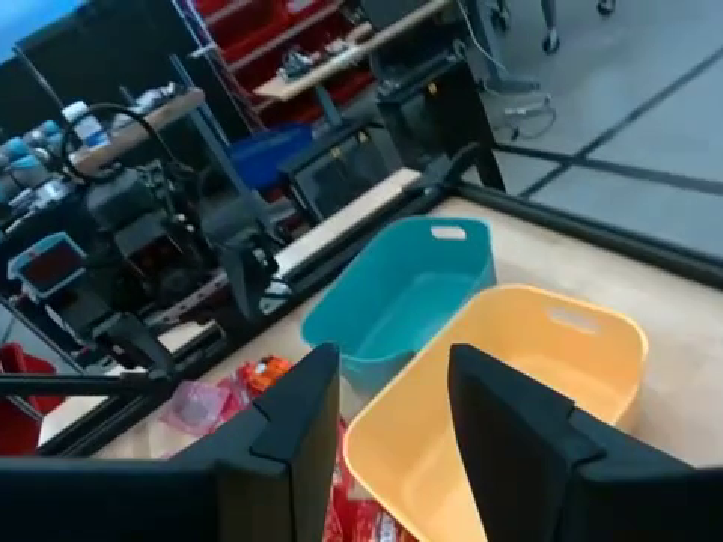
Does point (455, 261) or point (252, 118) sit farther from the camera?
Point (252, 118)
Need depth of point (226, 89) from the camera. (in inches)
135.8 inches
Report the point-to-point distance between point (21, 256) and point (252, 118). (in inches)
65.5 inches
